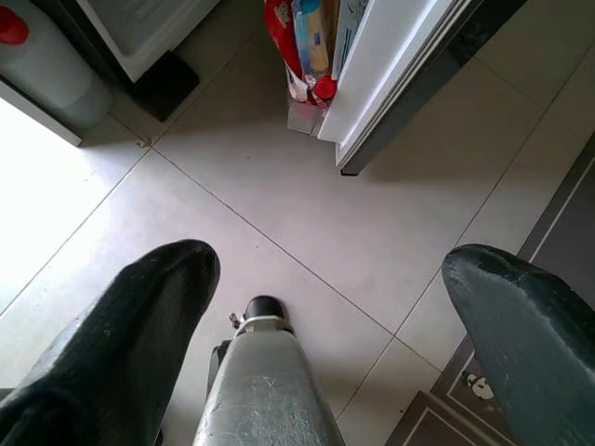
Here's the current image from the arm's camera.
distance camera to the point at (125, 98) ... 69.3 cm
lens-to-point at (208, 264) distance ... 10.1 cm
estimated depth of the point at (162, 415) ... 7.5 cm
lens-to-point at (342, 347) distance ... 67.2 cm
